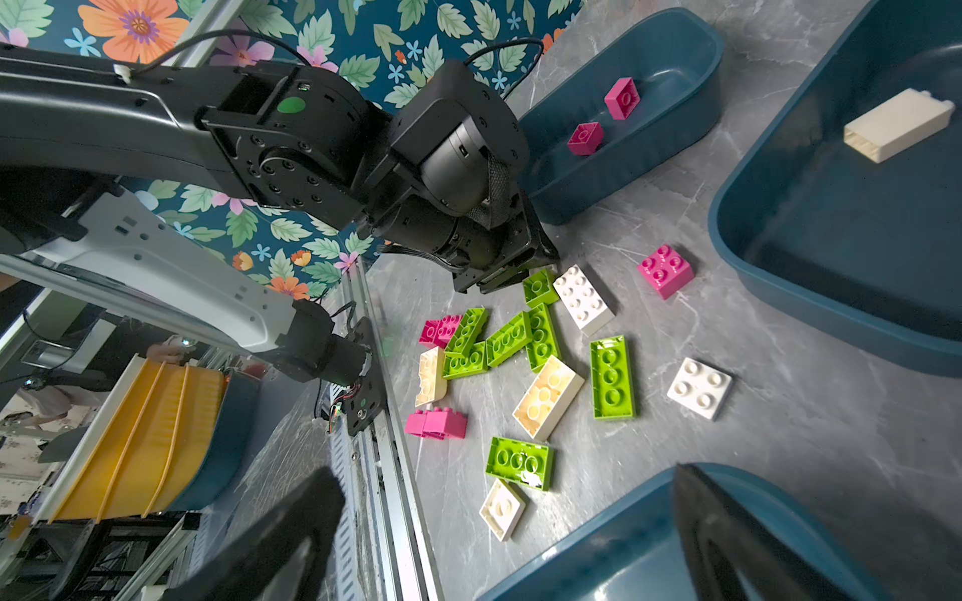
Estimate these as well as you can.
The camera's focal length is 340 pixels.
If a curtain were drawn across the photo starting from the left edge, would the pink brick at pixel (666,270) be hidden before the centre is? No
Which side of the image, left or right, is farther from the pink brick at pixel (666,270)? Left
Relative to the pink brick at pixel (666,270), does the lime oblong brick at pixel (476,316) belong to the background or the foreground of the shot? The background
